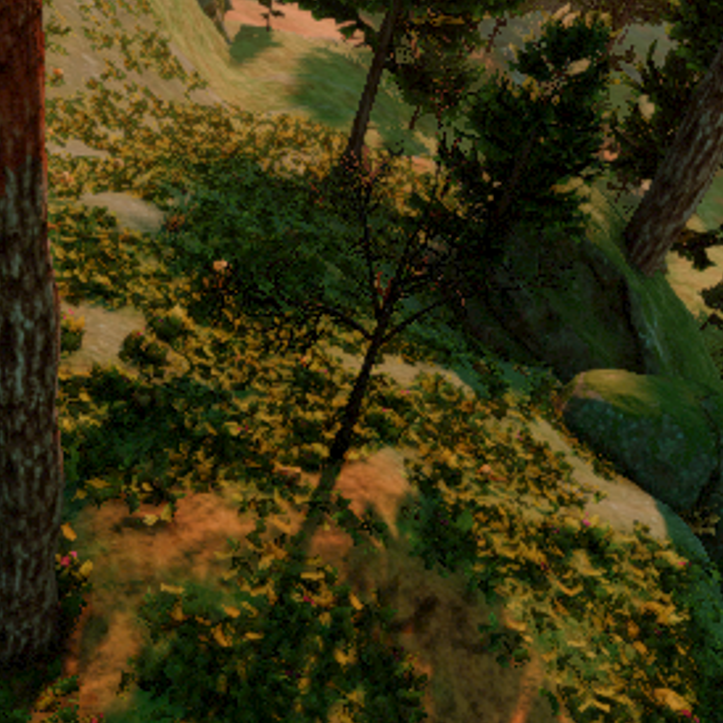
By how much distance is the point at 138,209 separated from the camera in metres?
17.7

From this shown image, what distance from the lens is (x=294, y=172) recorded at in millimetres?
30523

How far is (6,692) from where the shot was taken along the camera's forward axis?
8534 mm

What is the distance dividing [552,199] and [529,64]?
3.48 metres

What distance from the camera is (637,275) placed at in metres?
26.8

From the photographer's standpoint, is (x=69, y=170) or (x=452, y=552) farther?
(x=69, y=170)

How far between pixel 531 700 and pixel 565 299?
15.0 m

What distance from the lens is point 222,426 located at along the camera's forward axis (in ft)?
40.0

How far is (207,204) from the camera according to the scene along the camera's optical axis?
20759 mm

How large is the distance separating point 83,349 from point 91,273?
2.88 meters

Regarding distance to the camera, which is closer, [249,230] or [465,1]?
[249,230]

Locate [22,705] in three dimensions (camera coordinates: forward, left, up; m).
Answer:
(8.57, 3.58, -3.60)

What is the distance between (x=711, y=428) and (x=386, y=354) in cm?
697

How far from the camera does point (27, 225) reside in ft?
17.4

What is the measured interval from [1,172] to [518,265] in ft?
65.9

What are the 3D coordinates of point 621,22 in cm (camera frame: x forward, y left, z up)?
(5922, -1735, 2312)

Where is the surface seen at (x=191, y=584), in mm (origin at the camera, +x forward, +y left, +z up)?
(10033, 2090, -2679)

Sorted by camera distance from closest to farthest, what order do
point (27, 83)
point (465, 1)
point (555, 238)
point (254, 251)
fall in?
point (27, 83) < point (254, 251) < point (555, 238) < point (465, 1)

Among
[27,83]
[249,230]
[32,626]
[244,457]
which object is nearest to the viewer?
[27,83]

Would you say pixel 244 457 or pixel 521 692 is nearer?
pixel 521 692

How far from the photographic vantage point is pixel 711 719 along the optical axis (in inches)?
474

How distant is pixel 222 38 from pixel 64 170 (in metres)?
28.5

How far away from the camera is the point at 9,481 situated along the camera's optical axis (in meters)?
6.77
